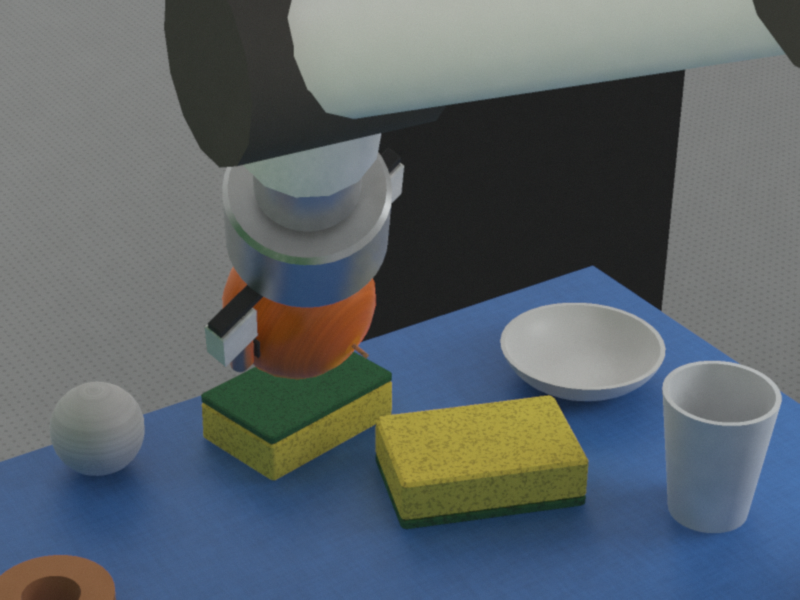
Which one is closer to the lens, the sponge at column 480, row 462 or the bowl at column 582, row 350, in this image? Answer in a sentence.
That's the sponge.
In this picture, how far from the camera is the cup at column 713, row 450? Answer in a sentence.
Its depth is about 1.027 metres.
Give the depth of the point at column 439, row 540 relative to the camera. Tell me briefly.
Close to 1.056 metres.
Estimate how far from the lens the point at column 430, row 458 is. Tell me briefly.
1.070 metres.
what is distance between the point at column 430, row 458 and the point at column 451, row 199
Tell me briefly.
Approximately 1.515 metres.
what depth is the point at column 68, row 458 at
Answer in a sentence.
It's 1.082 metres away.
